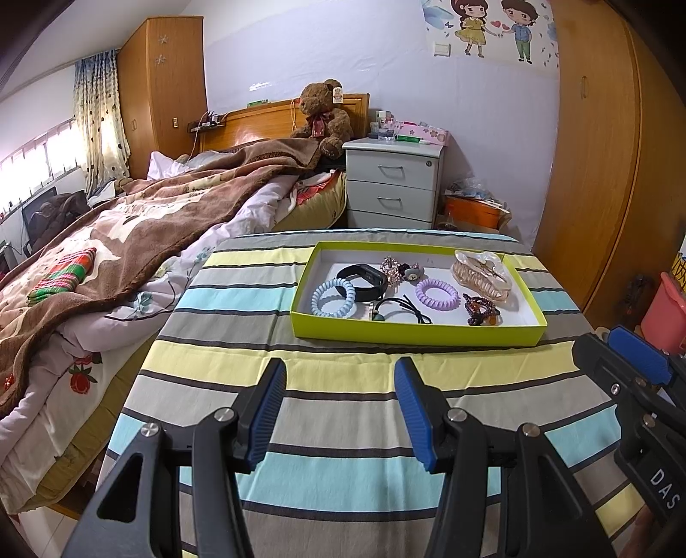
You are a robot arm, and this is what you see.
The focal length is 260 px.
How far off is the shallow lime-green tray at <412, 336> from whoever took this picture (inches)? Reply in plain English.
Looking through the camera, the shallow lime-green tray at <412, 336> is about 9.6 inches away.
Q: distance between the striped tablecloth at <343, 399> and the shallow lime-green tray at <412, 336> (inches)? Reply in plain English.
The estimated distance from the shallow lime-green tray at <412, 336> to the striped tablecloth at <343, 399> is 3.5 inches.
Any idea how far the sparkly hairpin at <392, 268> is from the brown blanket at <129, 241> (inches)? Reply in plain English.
In the real scene, the sparkly hairpin at <392, 268> and the brown blanket at <129, 241> are separated by 29.4 inches, point to point.
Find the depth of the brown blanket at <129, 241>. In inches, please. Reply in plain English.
Along the camera's viewing axis, the brown blanket at <129, 241> is 23.2 inches out.
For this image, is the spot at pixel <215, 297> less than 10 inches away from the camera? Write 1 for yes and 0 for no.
0
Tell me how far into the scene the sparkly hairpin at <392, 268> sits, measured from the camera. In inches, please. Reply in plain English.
In this image, the depth of the sparkly hairpin at <392, 268> is roughly 13.5 inches.
